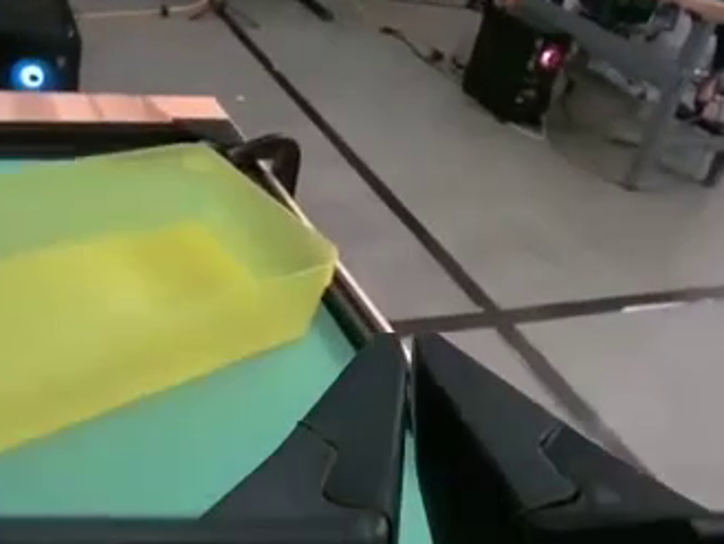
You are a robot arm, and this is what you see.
- The spot at pixel 661,155 is it farther from camera than the spot at pixel 45,410?
= yes
- Which object, the spot at pixel 698,415 or the spot at pixel 267,53, has more distance to the camera?
= spot at pixel 267,53
- How far does the camera sit from the spot at pixel 225,364, in feet? Number only.
= 1.5
- Between the spot at pixel 221,20 and the spot at pixel 373,225, which is further from where the shot was taken?
= spot at pixel 221,20
